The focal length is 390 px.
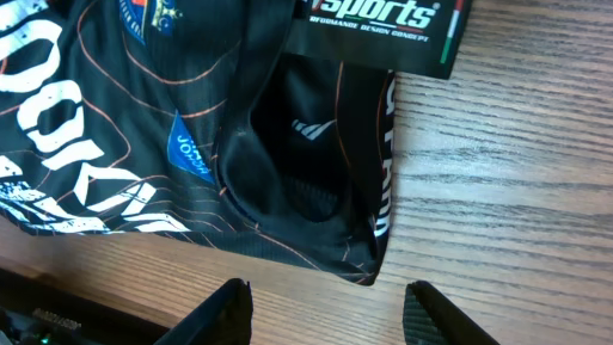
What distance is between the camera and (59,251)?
0.984 ft

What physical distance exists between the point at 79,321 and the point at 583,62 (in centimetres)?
36.0

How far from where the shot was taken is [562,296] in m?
0.158

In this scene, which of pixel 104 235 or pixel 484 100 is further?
pixel 104 235

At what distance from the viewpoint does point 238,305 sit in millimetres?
88

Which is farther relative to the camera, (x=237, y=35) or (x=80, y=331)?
(x=80, y=331)

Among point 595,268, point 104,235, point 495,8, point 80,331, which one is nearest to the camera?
point 495,8

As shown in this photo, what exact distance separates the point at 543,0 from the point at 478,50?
0.070ft

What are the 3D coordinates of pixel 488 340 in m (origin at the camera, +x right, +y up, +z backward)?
(0.030, -0.028, -0.062)

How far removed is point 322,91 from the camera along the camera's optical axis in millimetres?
123

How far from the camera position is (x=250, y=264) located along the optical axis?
0.730ft

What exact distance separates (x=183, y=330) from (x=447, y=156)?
0.108 metres

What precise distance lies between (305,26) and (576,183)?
10.6 cm

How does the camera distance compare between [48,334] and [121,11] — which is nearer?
[121,11]

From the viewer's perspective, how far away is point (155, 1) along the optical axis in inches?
4.64

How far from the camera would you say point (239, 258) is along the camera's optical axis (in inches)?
8.79

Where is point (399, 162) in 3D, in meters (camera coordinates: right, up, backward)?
(0.037, 0.004, -0.150)

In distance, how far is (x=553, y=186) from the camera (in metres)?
0.133

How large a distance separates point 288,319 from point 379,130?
0.153 meters

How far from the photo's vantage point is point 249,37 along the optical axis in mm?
113

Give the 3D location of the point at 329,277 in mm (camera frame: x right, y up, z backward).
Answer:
(12, -55, -204)

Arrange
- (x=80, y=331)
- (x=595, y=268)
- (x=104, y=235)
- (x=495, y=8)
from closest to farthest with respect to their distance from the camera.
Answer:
1. (x=495, y=8)
2. (x=595, y=268)
3. (x=104, y=235)
4. (x=80, y=331)

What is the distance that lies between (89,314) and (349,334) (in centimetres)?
21.8
